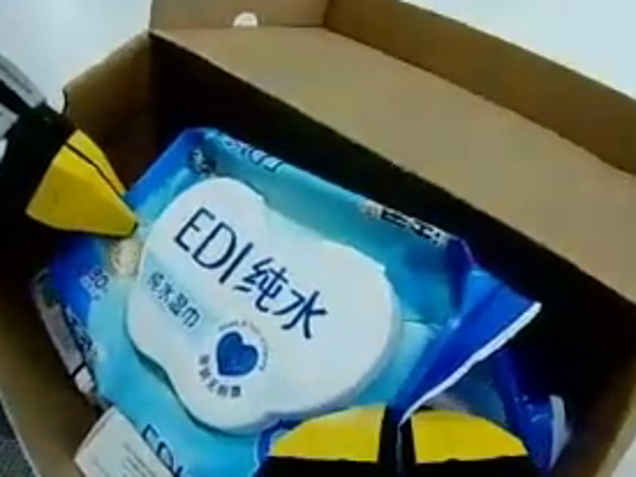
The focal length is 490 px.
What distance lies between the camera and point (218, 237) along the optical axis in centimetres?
17.5

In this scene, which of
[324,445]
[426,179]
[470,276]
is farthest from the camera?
[426,179]

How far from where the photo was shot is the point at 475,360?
0.115 m

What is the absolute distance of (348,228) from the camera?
15.9cm

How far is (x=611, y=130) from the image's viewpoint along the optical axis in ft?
0.765

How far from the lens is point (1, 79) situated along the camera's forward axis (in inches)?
6.81

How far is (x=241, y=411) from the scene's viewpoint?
140 mm

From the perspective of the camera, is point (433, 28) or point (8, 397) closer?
point (8, 397)

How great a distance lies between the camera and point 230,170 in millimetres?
194

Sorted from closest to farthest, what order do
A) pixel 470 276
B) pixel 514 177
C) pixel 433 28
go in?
pixel 470 276, pixel 514 177, pixel 433 28

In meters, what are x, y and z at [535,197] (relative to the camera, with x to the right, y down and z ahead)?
(0.079, -0.014, 0.164)

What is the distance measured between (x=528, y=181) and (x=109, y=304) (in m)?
0.174

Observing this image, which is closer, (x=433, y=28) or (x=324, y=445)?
(x=324, y=445)

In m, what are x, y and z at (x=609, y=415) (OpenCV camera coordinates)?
(0.079, 0.053, 0.113)

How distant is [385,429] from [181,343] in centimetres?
8.4

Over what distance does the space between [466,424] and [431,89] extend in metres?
0.213

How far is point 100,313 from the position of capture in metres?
0.183

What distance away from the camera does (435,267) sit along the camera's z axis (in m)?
0.140

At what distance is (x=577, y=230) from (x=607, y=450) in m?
0.079

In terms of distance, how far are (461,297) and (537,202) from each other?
57mm

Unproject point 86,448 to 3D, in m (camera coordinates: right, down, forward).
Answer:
(-0.083, 0.074, 0.146)

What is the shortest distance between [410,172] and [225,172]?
78mm

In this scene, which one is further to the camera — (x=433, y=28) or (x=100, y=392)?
(x=433, y=28)
